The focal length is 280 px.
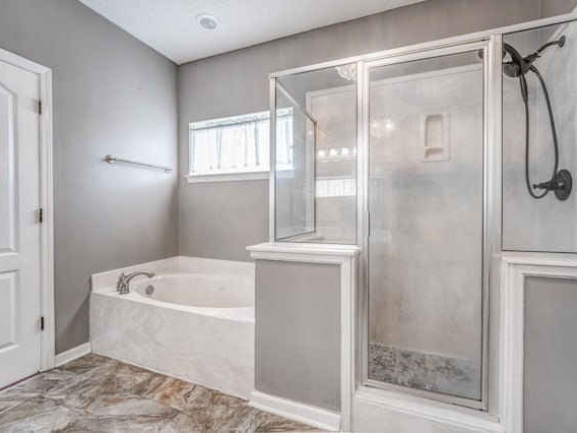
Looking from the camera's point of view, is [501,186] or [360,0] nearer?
[501,186]

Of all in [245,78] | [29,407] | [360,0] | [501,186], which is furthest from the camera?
[245,78]

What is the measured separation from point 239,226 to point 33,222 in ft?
4.86

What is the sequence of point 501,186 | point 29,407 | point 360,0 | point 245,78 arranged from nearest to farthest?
point 501,186
point 29,407
point 360,0
point 245,78

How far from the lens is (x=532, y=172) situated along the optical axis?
1.42 meters

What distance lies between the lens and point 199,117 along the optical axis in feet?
9.57

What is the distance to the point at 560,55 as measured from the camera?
140 centimetres

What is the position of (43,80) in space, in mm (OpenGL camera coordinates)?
(-1647, 912, -1921)

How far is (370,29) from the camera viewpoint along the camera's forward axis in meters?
2.22

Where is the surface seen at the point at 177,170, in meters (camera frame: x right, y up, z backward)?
(-1.19, 0.50, -3.03)

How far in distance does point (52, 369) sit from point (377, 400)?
214cm

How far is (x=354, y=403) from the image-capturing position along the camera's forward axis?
1.38 meters

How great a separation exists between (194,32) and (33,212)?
6.16 feet

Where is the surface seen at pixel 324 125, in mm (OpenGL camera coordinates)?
(289, 723, -2222)

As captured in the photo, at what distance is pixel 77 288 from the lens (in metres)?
2.14

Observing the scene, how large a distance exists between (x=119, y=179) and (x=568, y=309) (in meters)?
2.98

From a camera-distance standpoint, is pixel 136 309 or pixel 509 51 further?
pixel 136 309

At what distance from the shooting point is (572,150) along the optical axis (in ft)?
4.42

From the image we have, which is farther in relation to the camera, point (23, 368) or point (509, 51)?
point (23, 368)

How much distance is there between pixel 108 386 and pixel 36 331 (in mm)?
644

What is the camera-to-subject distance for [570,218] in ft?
4.31

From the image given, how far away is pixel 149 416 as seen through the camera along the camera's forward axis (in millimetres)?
1510

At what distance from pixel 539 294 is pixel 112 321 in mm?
2580
